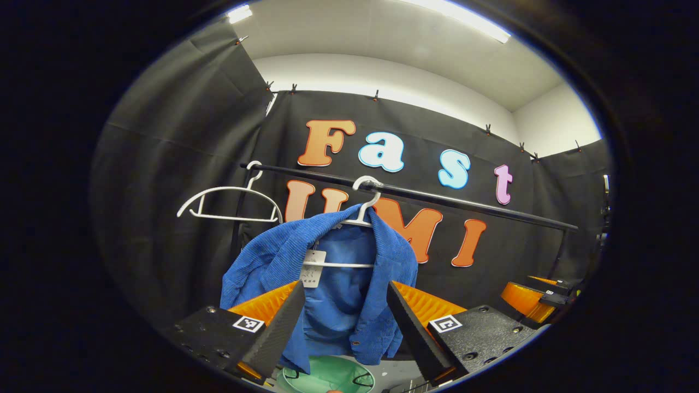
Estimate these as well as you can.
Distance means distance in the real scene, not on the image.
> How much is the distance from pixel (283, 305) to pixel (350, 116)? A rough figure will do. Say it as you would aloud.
Nine hundred ninety millimetres
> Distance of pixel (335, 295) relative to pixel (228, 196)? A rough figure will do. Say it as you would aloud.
Seven hundred seventy-five millimetres
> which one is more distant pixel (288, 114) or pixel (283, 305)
Pixel (288, 114)
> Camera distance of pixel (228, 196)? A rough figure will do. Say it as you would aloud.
Seven hundred forty-eight millimetres
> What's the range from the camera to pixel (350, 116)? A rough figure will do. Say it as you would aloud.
Eight hundred seventy-three millimetres
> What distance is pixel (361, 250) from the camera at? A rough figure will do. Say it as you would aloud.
Three hundred forty-two millimetres
